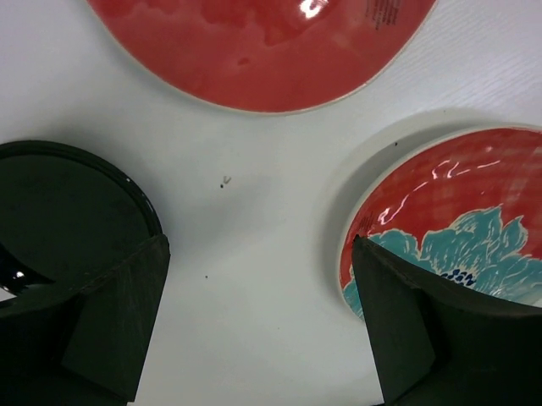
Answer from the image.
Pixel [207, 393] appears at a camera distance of 37.7cm.
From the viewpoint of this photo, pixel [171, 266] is 29.1cm away.
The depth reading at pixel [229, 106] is 20.8cm.
